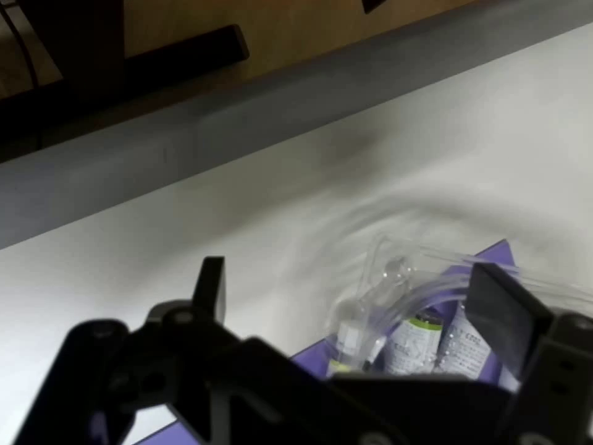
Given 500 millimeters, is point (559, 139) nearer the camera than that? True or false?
True
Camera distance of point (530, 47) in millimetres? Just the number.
283
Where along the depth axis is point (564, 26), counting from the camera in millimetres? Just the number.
290
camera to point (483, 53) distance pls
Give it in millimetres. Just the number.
271
